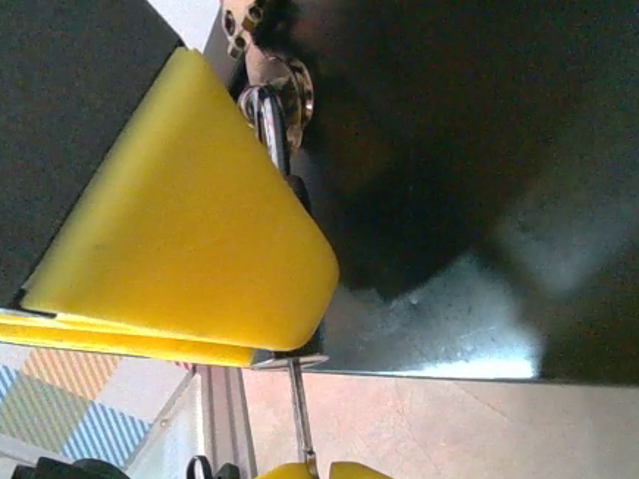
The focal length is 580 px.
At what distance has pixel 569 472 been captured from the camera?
22.0 centimetres

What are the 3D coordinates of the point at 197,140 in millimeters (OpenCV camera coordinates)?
(-14, -11, 66)

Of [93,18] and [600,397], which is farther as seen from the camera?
[600,397]

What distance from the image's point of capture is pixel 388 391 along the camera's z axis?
1.115 feet

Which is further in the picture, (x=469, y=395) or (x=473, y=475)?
(x=469, y=395)

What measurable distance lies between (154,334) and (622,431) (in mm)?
203

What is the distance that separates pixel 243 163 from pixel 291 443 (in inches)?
14.23

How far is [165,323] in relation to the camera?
0.217ft

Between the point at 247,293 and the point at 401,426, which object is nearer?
the point at 247,293

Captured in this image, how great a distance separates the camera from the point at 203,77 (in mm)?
66

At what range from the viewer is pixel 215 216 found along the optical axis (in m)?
0.069

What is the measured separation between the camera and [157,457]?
0.594 meters

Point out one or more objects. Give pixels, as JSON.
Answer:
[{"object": "key", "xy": [303, 423]}]

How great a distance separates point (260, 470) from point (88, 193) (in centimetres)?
39.3

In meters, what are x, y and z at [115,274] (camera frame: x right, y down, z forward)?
(-0.022, 0.004, 0.061)

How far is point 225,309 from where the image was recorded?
0.071m

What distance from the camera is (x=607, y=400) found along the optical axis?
22.3 centimetres
